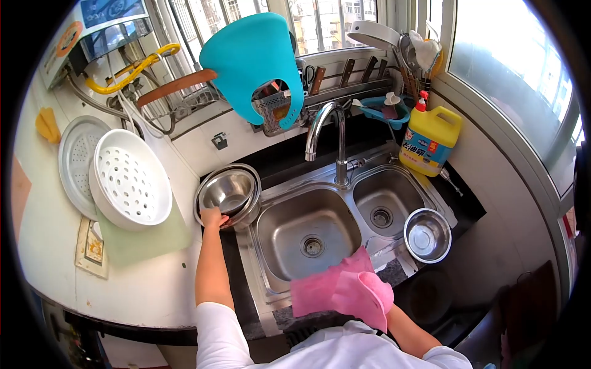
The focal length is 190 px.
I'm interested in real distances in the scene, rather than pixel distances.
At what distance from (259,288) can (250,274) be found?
0.06 metres

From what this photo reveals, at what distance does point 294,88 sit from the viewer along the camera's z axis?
44.9 centimetres

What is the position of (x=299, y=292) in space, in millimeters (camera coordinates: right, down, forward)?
(-5, 311, 503)

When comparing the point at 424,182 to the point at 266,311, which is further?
the point at 424,182

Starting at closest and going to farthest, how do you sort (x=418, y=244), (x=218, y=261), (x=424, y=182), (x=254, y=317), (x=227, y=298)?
(x=227, y=298) → (x=218, y=261) → (x=254, y=317) → (x=418, y=244) → (x=424, y=182)

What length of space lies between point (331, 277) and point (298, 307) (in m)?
0.14

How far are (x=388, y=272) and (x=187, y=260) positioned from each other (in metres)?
0.61

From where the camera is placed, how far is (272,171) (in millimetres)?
795

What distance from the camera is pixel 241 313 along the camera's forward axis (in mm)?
498

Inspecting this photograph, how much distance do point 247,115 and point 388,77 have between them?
675 mm

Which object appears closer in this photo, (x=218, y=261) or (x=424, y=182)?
(x=218, y=261)

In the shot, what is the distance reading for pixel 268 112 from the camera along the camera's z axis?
59.6cm

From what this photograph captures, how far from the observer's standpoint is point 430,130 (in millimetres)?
531

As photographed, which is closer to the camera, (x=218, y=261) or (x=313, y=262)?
(x=218, y=261)

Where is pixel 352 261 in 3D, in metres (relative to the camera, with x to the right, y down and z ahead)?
(0.165, 0.234, 0.553)

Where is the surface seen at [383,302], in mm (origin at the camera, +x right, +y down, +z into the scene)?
(187, 258, 340)

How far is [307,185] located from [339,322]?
519 mm

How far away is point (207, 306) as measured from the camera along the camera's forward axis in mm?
256

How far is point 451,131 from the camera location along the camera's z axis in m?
0.50

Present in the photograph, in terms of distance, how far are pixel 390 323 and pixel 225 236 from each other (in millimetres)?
680

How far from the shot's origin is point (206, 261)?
1.163 feet

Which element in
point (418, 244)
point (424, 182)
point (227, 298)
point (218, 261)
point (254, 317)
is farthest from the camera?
point (424, 182)

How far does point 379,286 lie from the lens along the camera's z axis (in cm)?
36.9
